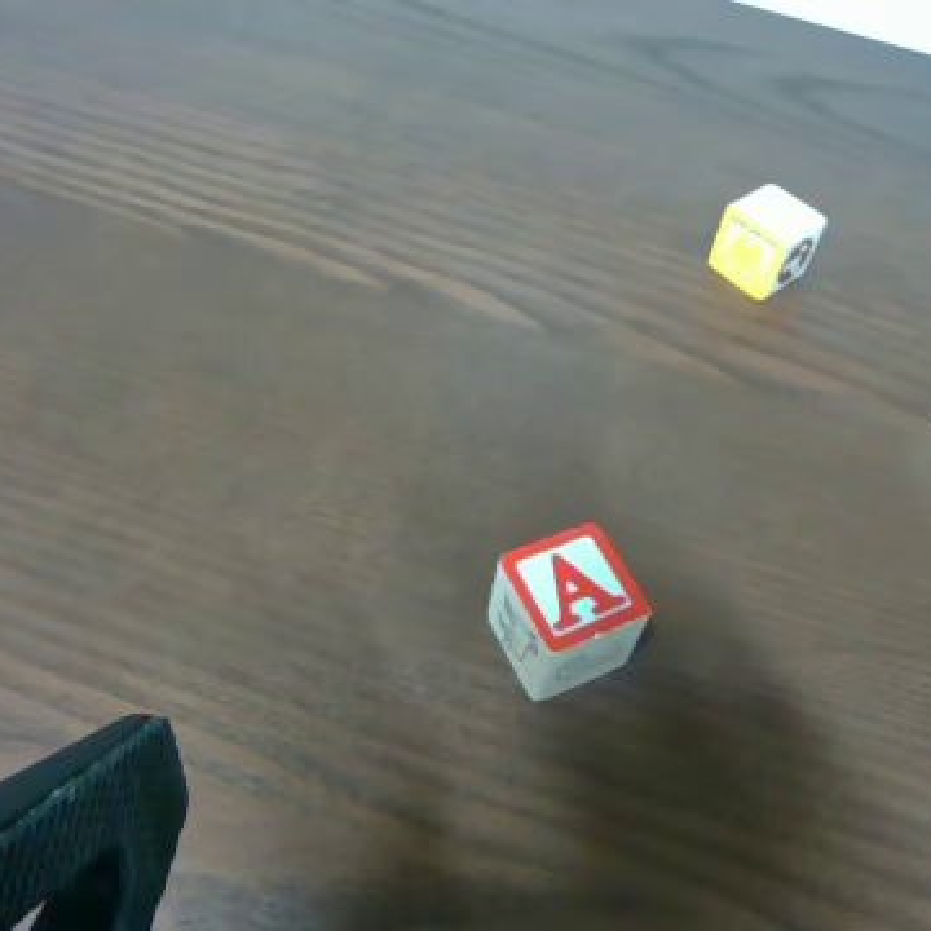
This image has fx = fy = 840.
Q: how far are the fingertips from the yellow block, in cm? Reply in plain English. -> 27.8 cm in a straight line.
